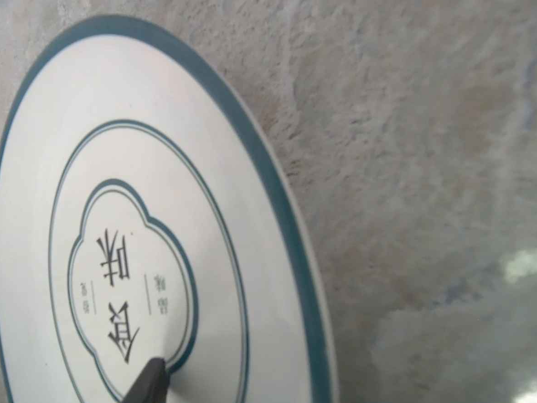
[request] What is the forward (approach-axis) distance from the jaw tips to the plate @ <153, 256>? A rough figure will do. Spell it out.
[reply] two centimetres
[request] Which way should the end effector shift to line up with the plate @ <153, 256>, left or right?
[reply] left
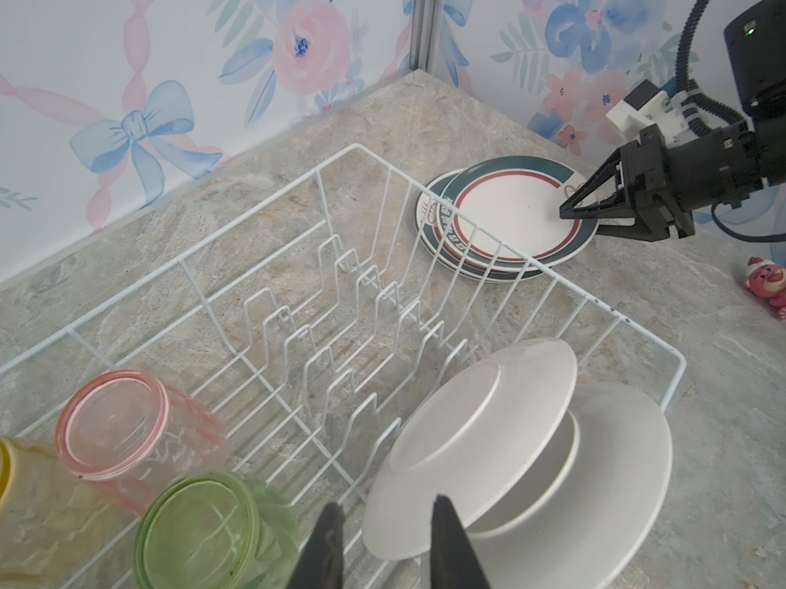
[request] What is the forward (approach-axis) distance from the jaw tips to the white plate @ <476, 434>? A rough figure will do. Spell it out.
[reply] ten centimetres
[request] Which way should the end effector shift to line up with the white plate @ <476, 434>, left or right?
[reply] right
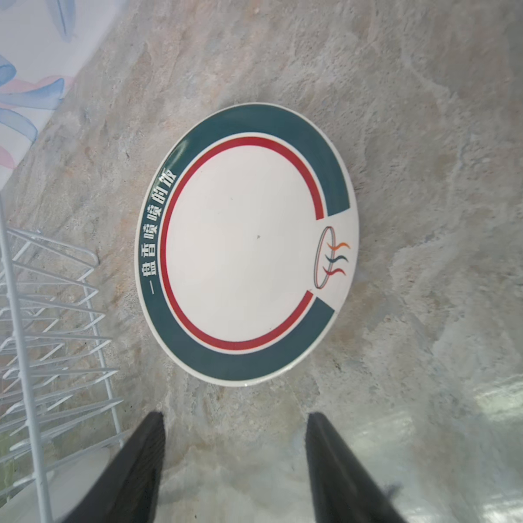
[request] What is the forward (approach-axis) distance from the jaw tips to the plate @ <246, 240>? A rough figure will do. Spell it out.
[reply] fourteen centimetres
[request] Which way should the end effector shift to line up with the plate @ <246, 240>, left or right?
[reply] right
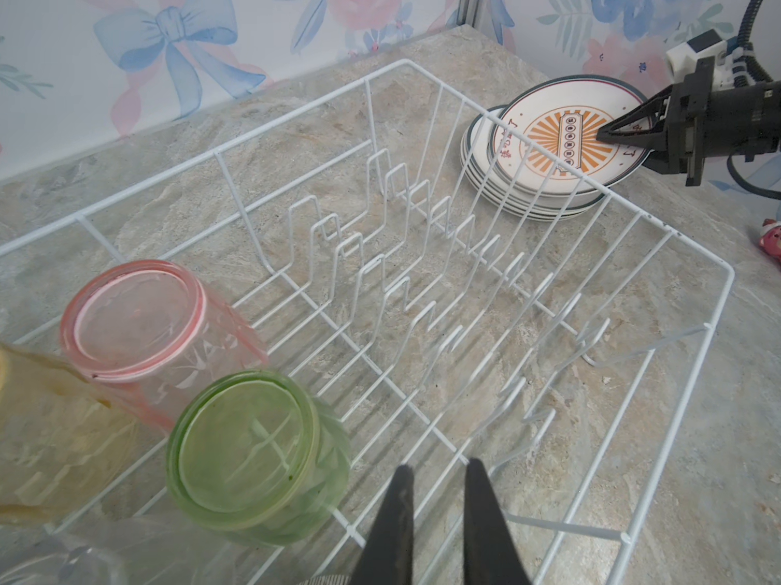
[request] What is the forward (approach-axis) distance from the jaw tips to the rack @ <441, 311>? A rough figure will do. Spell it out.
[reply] twenty-three centimetres
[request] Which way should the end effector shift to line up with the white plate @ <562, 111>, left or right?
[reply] right
